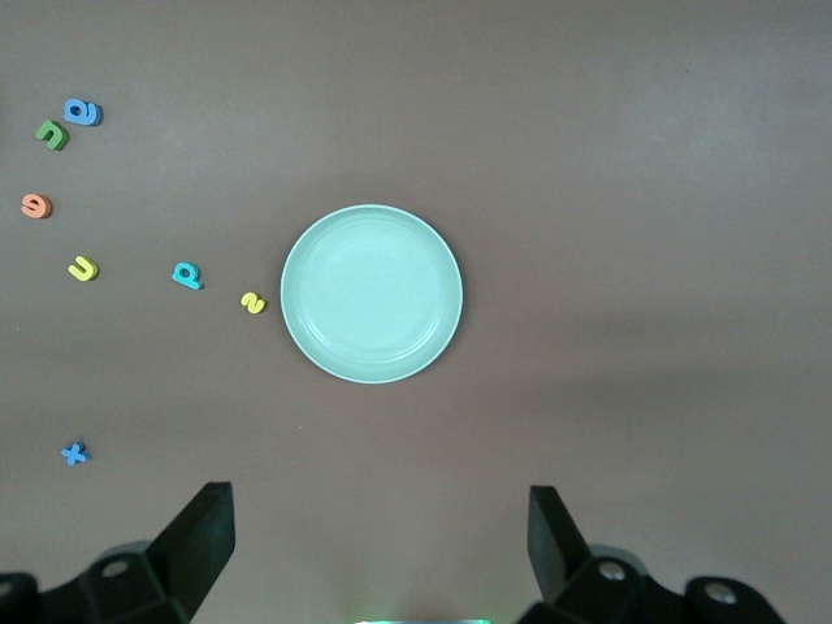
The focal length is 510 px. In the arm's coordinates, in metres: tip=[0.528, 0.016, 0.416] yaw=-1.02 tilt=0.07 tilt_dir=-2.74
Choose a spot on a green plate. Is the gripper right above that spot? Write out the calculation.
Green plate: at (372, 294)
Going straight down, the gripper lands at: (409, 301)
Gap right in the picture ≈ -0.041 m
Gap up in the picture ≈ 0.008 m
Picture right, in the arm's axes = (cos(yaw), sin(yaw)) = (cos(-1.02), sin(-1.02)) = (0.523, -0.852)
Picture up, in the arm's axes = (-sin(yaw), cos(yaw)) = (0.852, 0.523)
Move = gap right × picture right + gap up × picture up = -0.041 × (0.523, -0.852) + 0.008 × (0.852, 0.523) = (-0.015, 0.039) m
New position = tip + move = (0.528, 0.016) + (-0.015, 0.039) = (0.513, 0.055) m
Length of the move = √((-0.015)² + 0.039²) = 0.042 m
Lined up (within 0.02 m)? 0.042 ≥ 0.02, so no
